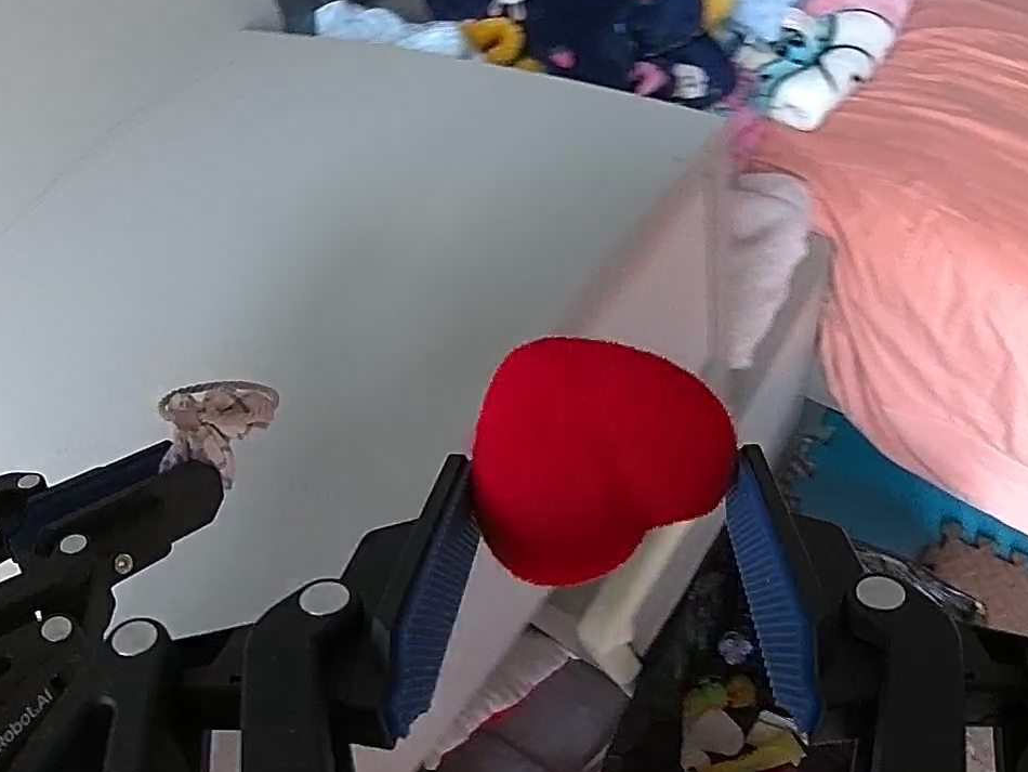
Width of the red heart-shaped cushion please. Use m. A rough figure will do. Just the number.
0.05
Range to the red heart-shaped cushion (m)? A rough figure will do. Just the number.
0.11
